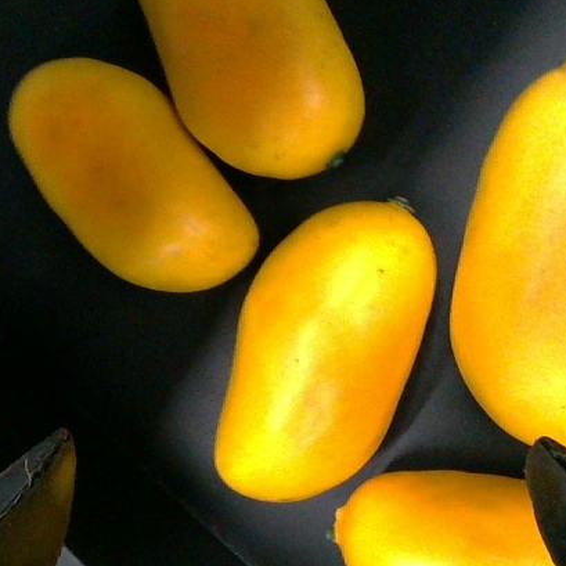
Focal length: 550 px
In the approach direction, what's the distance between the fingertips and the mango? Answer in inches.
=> About 3.0 in, forward only.
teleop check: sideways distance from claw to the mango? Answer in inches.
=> Approximately 0.6 in right.
